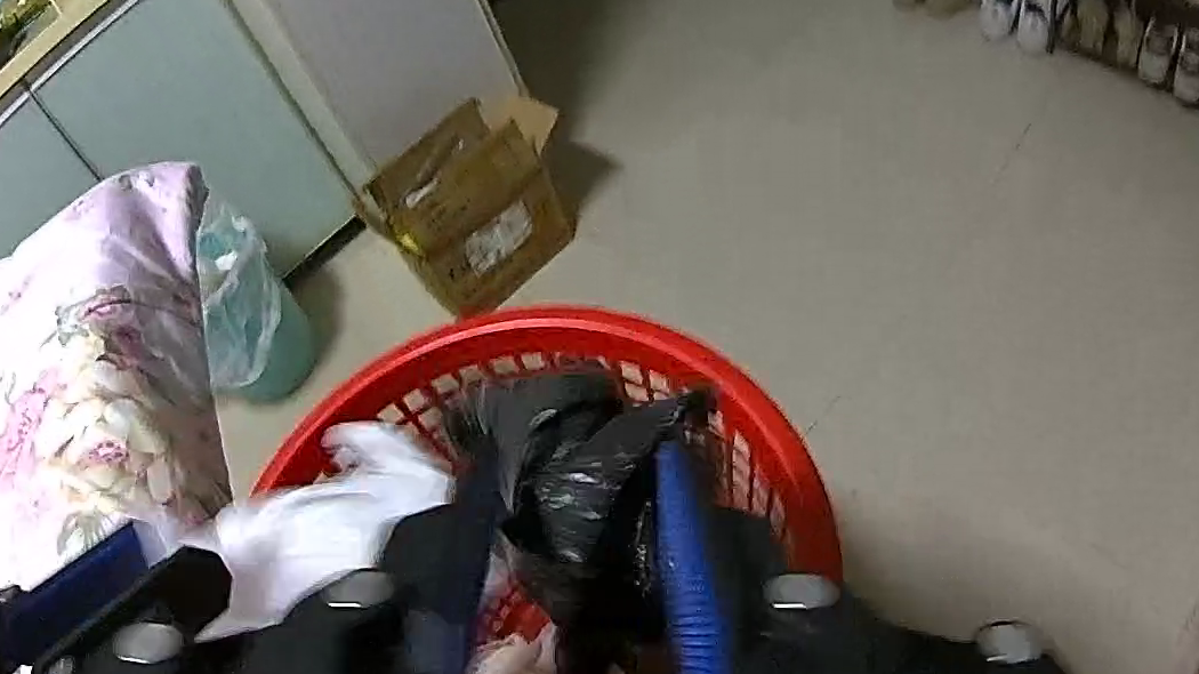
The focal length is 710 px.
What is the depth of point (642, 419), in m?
0.12
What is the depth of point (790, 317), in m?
1.01
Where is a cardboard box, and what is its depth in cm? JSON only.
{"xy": [469, 206], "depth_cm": 108.5}
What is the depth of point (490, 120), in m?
1.18
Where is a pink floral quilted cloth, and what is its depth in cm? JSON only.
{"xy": [50, 412], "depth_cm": 28.0}
